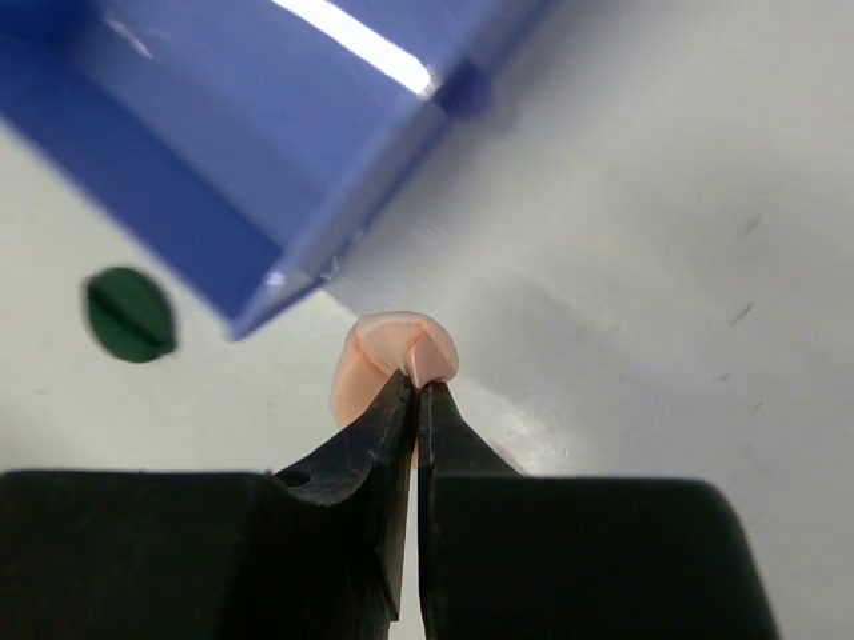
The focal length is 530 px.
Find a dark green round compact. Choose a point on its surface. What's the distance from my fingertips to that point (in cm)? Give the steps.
Where the fingertips would meet: at (418, 383), depth ≈ 14.9 cm
Dark green round compact: at (128, 310), depth ≈ 27.4 cm
Ahead = object depth − fingertip depth = 27.4 − 14.9 = 12.5 cm
Right of the fingertips ≈ -15.7 cm
Down from the fingertips ≈ -2.2 cm
Straight-line distance = √(ahead² + right² + down²) = √(12.5² + (-15.7)² + (-2.2)²) = 20.2 cm
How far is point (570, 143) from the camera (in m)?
0.21
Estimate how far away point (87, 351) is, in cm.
29.3
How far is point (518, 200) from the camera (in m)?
0.22
